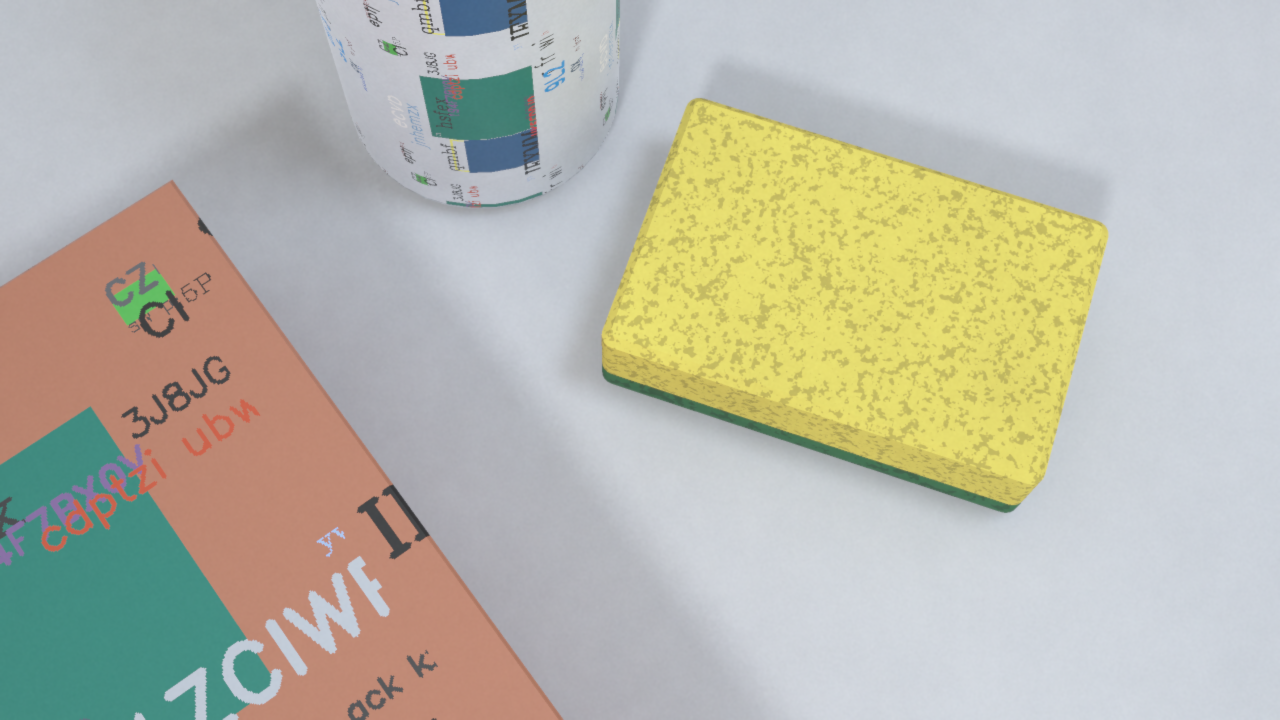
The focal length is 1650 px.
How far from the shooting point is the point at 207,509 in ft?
1.03

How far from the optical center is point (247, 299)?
1.080 feet

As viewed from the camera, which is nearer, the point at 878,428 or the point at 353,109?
the point at 878,428

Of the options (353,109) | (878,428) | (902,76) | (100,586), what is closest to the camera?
(100,586)

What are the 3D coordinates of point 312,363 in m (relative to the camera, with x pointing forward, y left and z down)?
(0.384, 0.076, 0.001)

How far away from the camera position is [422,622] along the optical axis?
1.010ft

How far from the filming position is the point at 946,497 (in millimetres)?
375

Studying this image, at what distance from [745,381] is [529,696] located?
0.09 meters

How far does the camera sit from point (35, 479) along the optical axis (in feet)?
1.04

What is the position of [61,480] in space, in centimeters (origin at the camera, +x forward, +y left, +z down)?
(31.6, 11.1, 2.3)

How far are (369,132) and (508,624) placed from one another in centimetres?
11.7

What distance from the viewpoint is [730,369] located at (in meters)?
0.36

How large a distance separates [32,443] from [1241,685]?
259 mm

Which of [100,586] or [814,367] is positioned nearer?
[100,586]

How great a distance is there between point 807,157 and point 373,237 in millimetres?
105

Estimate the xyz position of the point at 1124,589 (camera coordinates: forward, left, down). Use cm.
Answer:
(36.9, -10.8, 5.1)

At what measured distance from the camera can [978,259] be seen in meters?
0.37

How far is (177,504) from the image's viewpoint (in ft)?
1.03

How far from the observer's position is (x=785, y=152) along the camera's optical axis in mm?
374

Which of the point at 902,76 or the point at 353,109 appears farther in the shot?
the point at 902,76

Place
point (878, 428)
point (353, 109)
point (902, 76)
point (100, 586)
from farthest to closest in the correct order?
point (902, 76)
point (353, 109)
point (878, 428)
point (100, 586)

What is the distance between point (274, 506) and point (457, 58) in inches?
3.73
